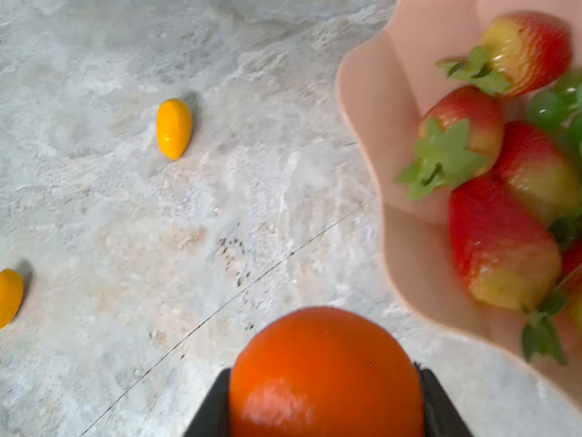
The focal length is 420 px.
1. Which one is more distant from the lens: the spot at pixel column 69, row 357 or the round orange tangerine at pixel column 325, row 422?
The spot at pixel column 69, row 357
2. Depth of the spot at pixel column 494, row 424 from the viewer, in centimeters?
22.0 cm
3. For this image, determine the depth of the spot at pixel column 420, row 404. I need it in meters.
0.083 m
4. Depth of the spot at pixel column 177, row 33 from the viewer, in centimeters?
33.0 cm
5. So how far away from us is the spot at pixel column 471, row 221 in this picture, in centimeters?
18.5 cm
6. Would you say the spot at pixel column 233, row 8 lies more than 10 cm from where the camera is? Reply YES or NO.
YES
